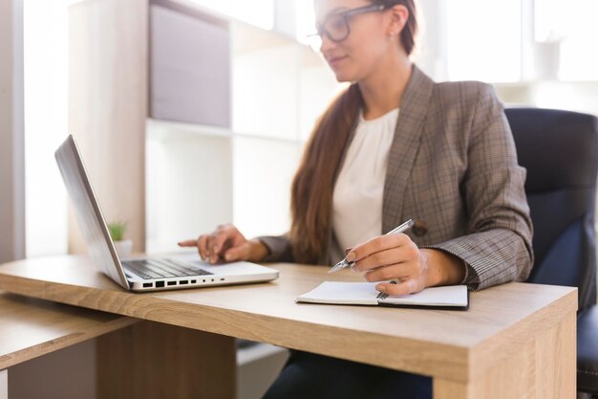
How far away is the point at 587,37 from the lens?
257 centimetres

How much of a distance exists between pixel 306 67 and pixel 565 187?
1433mm

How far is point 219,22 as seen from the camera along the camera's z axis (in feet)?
5.89

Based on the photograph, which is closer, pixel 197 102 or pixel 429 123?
pixel 429 123

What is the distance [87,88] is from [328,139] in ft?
2.30

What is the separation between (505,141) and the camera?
1055mm

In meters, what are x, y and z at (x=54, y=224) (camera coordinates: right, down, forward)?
(-0.66, 0.07, 1.49)

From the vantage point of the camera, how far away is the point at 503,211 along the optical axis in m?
0.95

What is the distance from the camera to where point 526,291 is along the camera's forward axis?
0.74 metres

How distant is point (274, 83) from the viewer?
2.14 meters

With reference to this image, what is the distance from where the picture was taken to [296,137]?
2141 millimetres

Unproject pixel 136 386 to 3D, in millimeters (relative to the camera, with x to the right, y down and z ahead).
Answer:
(-341, 390, 1164)

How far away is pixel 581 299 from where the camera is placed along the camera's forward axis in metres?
1.10

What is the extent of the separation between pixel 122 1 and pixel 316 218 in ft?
2.68

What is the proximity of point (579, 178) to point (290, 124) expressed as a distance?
117 cm

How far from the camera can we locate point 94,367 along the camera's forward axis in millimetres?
1229

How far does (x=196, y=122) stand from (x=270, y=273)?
0.93 metres

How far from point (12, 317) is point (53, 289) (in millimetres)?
68

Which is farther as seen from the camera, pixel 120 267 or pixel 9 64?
pixel 9 64

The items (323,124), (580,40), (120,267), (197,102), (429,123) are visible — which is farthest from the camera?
(580,40)

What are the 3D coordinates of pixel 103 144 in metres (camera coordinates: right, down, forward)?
(-0.54, -0.15, 1.53)

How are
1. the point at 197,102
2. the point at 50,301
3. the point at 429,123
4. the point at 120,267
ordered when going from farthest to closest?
the point at 197,102 → the point at 429,123 → the point at 50,301 → the point at 120,267

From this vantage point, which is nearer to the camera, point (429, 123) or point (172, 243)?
point (429, 123)
